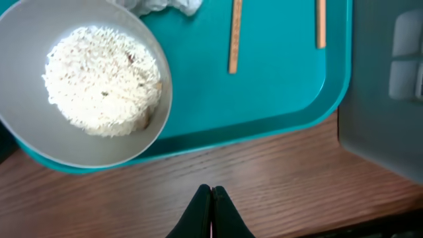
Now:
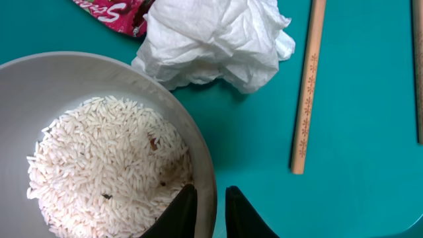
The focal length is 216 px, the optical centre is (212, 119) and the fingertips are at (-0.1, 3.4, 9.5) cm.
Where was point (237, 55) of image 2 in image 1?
out of view
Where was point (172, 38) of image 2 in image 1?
out of view
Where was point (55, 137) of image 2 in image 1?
[58, 60]
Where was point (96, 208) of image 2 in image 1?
[98, 103]
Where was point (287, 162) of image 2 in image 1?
[226, 66]
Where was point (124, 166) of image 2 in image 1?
[112, 74]
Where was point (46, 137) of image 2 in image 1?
[51, 60]
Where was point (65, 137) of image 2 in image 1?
[66, 58]
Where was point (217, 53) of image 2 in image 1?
out of view
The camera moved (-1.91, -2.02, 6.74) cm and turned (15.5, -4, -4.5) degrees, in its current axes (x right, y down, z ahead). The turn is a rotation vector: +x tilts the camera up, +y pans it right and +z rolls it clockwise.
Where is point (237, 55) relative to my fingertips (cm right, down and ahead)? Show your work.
Same point in image 1: out of view, so can't triangulate
Estimated depth ~ 8.9 cm
Right of the camera = (x - centre x) * depth / focal length = (237 - 212) * 8.9 / 216 = 1.0 cm
Down from the camera = (y - centre y) * depth / focal length = (55 - 119) * 8.9 / 216 = -2.6 cm
From the fingertips = (right, down, depth) - fingertips = (1.0, -2.6, 8.9) - (-0.1, 3.4, 9.5) = (1.1, -6.0, -0.6) cm
Between the fingers? no
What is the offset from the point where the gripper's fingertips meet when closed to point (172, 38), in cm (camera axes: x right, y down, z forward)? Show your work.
Same point in image 1: out of view, so can't triangulate
Estimated depth ~ 8.4 cm
Right of the camera = (x - centre x) * depth / focal length = (172 - 212) * 8.4 / 216 = -1.6 cm
Down from the camera = (y - centre y) * depth / focal length = (38 - 119) * 8.4 / 216 = -3.1 cm
From the fingertips = (right, down, depth) - fingertips = (-1.6, -3.1, 8.4) - (-0.1, 3.4, 9.5) = (-1.5, -6.5, -1.1) cm
Between the fingers? no
